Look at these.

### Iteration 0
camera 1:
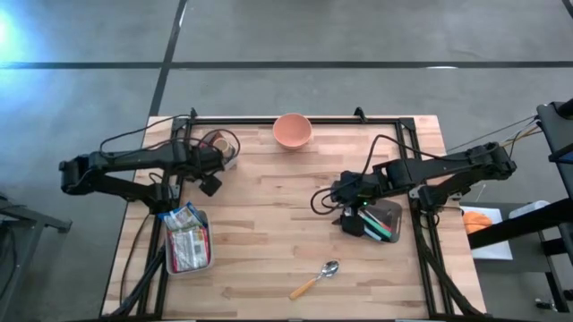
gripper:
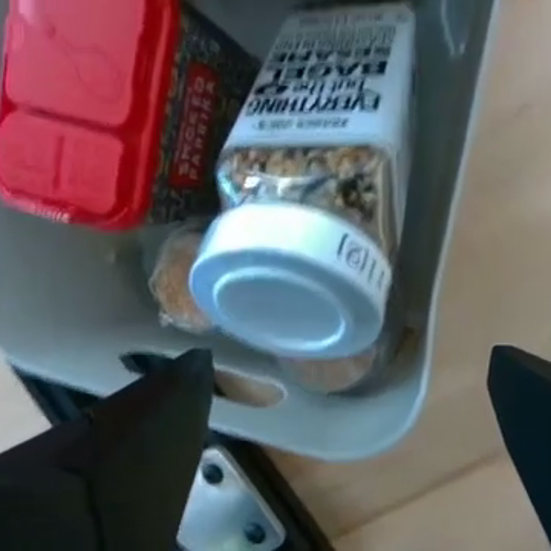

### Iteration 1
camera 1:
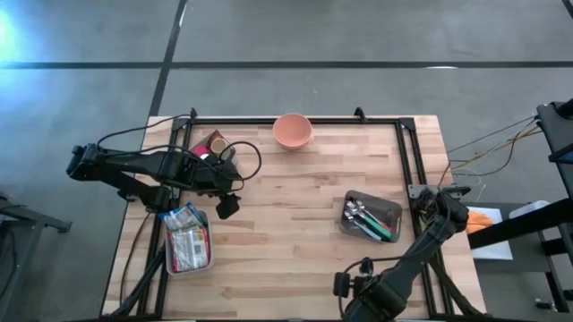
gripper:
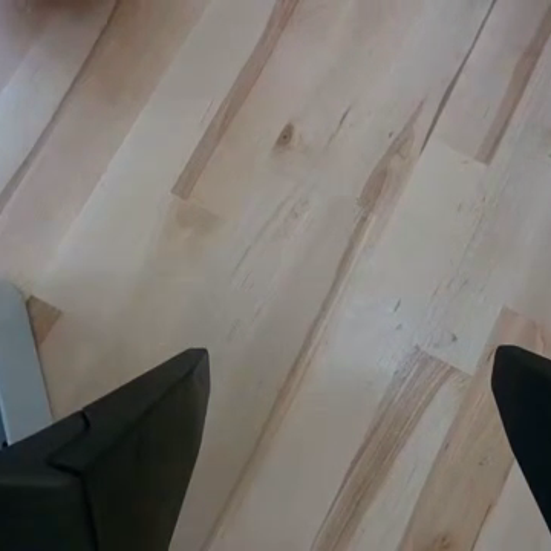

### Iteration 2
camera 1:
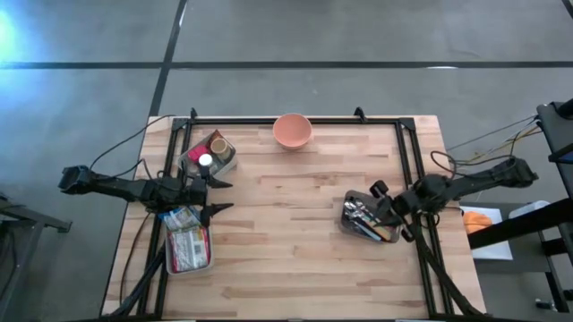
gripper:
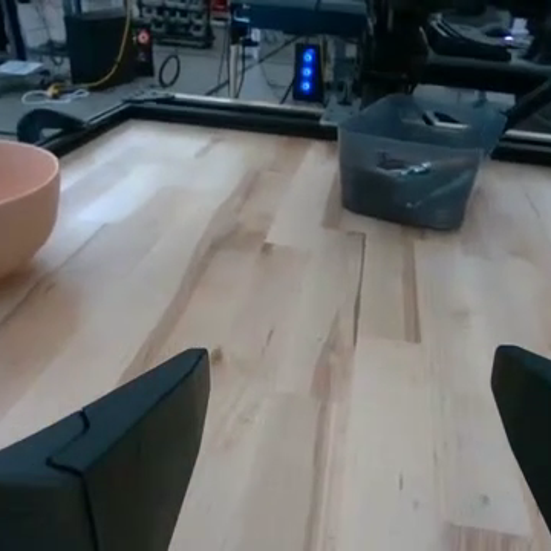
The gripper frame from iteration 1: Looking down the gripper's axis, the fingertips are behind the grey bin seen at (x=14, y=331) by fifteen centimetres.
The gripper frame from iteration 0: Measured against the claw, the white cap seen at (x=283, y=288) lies left.
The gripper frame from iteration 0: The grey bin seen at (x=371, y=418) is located four centimetres from the end effector's fingertips.
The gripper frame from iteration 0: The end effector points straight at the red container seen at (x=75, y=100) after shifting seven centimetres to the left and six centimetres up.
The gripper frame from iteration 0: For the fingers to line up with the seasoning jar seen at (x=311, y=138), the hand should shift one centimetre to the left.
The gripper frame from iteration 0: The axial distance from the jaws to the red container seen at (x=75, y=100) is four centimetres.
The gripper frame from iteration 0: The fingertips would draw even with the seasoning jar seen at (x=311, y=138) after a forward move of two centimetres.
